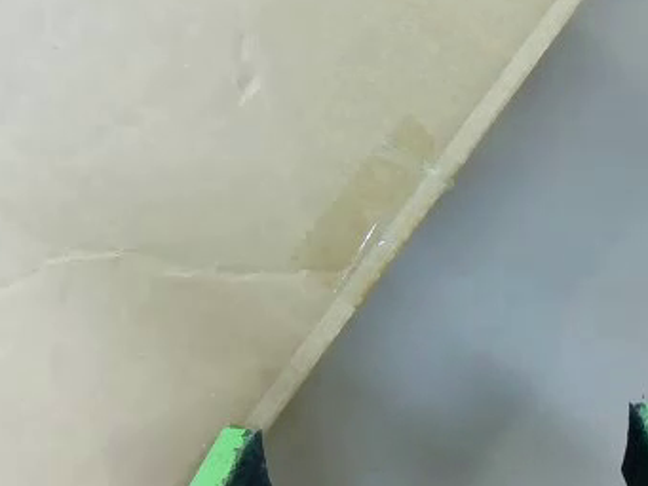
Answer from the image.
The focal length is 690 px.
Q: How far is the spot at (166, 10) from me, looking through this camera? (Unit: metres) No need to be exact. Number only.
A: 0.13
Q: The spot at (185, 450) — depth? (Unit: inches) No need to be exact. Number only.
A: 6
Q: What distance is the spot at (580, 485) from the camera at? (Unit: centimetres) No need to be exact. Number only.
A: 25
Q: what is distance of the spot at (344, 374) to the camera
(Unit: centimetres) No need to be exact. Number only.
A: 26
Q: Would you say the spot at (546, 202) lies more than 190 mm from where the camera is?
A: yes
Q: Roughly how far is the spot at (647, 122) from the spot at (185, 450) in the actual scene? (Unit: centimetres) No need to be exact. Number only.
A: 23
